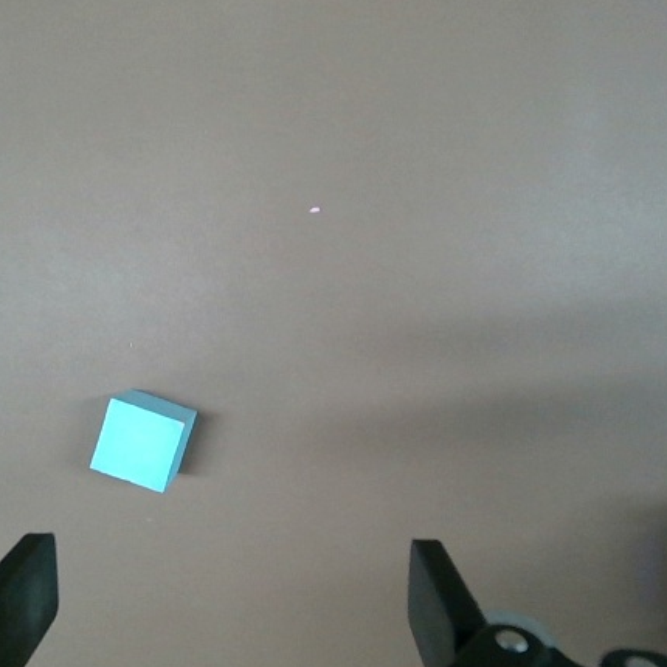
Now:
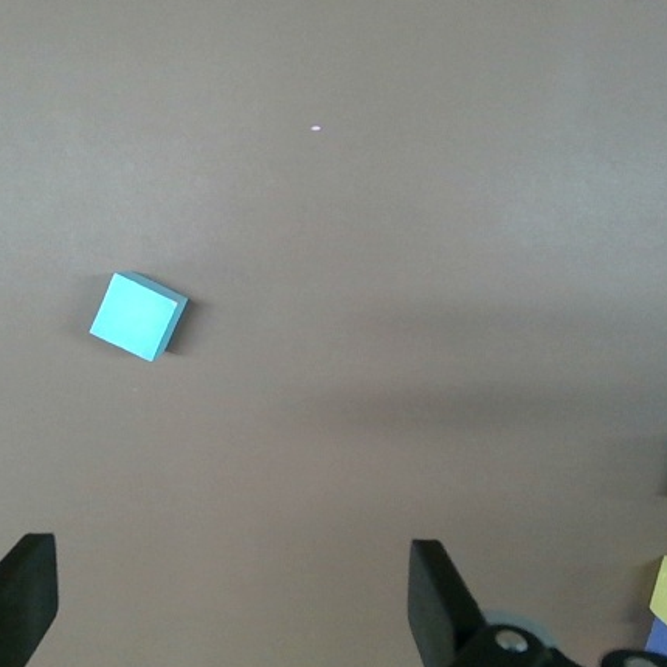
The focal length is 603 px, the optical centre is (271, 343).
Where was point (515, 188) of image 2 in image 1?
[544, 245]
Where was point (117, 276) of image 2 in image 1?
[114, 402]
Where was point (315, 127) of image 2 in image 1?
[314, 209]
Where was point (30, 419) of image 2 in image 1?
hidden
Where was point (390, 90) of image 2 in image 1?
[390, 159]
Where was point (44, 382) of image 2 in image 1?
[47, 523]
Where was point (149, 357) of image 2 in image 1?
[160, 488]
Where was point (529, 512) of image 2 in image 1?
[620, 611]
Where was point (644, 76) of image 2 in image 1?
out of view
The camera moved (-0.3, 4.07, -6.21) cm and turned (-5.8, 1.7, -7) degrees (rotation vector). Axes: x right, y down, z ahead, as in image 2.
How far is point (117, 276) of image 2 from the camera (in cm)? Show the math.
Same point in image 1: (114, 402)
Lens distortion: small
With the camera's turn undone = (114, 402) rotated by (5.8, -1.7, 7) degrees = (93, 320)
Parallax in y = 320 - 276 = 44 px
Pixels from centre = 320 - 343 = -23 px
Depth = (focal length * move down - pixels from centre * move ahead) / parallax = (603 * 4.07 - (-23) * (-6.21)) / 44 = (2454.21 - 142.83) / 44 = 2311.38 / 44 = 52.5 cm
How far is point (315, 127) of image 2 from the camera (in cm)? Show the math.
Same point in image 1: (314, 209)
Lens distortion: small
With the camera's turn undone = (314, 209) rotated by (5.8, -1.7, 7) degrees = (317, 149)
Parallax in y = 149 - 127 = 22 px
Pixels from centre = 149 - 343 = -194 px
Depth = (focal length * move down - pixels from centre * move ahead) / parallax = (603 * 4.07 - (-194) * (-6.21)) / 22 = (2454.21 - 1204.74) / 22 = 1249.47 / 22 = 56.8 cm
